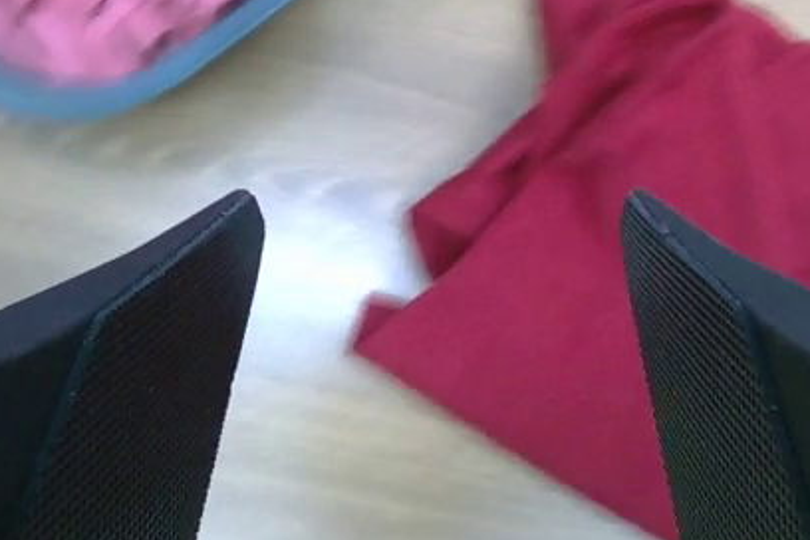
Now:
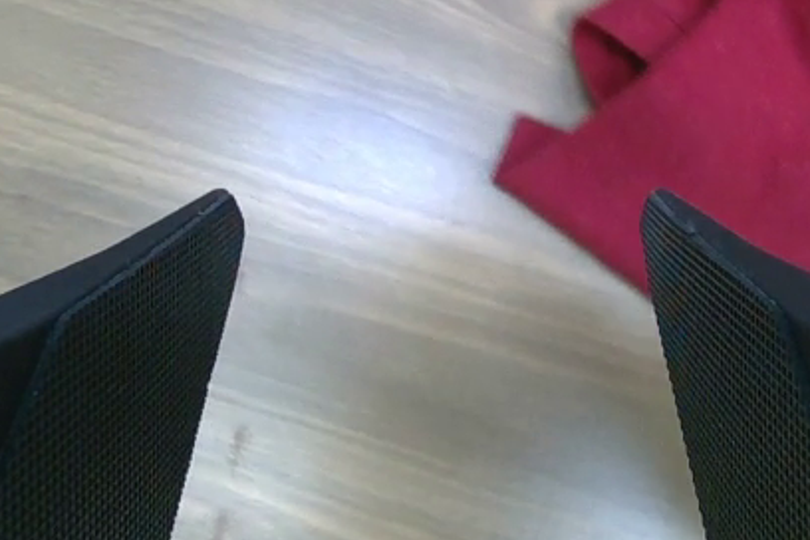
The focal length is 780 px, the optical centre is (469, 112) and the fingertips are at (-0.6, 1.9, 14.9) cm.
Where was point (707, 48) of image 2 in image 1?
[517, 227]
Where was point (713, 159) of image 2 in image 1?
[529, 318]
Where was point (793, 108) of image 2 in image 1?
[585, 274]
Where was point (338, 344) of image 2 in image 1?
[227, 506]
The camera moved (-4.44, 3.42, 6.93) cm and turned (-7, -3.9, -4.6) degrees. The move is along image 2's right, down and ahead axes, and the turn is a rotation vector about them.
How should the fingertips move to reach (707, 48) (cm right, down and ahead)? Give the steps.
Same point in image 1: (517, 227)
Lens distortion: small
With the camera's turn undone = (517, 227) rotated by (7, 3.9, 4.6) degrees = (564, 137)
Shift in x = 564 - 707 = -143 px
Pixels from centre = 564 - 469 = 95 px
Depth = (focal length * move right - pixels from centre * move ahead) / shift = (780 * (-4.44) - 95 * 6.93) / (-143) = (-3463.2 - 658.35) / (-143) = -4121.55 / (-143) = 28.8 cm
Right of the camera = (x - centre x) * depth / focal length = (707 - 469) * 28.8 / 780 = 8.8 cm
Down from the camera = (y - centre y) * depth / focal length = (48 - 112) * 28.8 / 780 = -2.4 cm
From the fingertips = (right, down, depth) - fingertips = (8.8, -2.4, 28.8) - (-0.6, 1.9, 14.9) = (9.4, -4.3, 13.9) cm
Between the fingers? no
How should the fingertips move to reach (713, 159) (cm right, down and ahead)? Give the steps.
Same point in image 1: (529, 318)
Lens distortion: small
With the camera's turn undone = (529, 318) rotated by (7, 3.9, 4.6) degrees = (568, 226)
Shift in x = 568 - 713 = -145 px
Pixels from centre = 568 - 469 = 99 px
Depth = (focal length * move right - pixels from centre * move ahead) / shift = (780 * (-4.44) - 99 * 6.93) / (-145) = (-3463.2 - 686.07) / (-145) = -4149.27 / (-145) = 28.6 cm
Right of the camera = (x - centre x) * depth / focal length = (713 - 469) * 28.6 / 780 = 8.9 cm
Down from the camera = (y - centre y) * depth / focal length = (159 - 112) * 28.6 / 780 = 1.7 cm
From the fingertips = (right, down, depth) - fingertips = (8.9, 1.7, 28.6) - (-0.6, 1.9, 14.9) = (9.5, -0.2, 13.7) cm
Between the fingers? no
